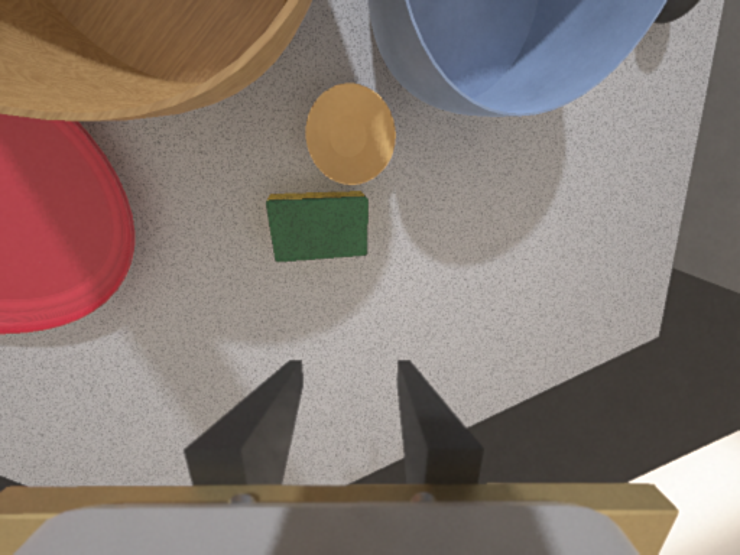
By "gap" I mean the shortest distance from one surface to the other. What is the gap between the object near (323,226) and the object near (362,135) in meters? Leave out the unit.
0.012
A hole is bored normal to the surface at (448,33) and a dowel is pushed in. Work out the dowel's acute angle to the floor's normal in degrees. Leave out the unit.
0
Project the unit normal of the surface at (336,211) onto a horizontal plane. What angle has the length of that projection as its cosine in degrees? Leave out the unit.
90
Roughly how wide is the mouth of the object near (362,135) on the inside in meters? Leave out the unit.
0.085
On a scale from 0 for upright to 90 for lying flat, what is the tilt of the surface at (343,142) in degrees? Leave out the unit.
90
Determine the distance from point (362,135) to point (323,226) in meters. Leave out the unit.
0.103
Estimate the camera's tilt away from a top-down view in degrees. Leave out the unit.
30
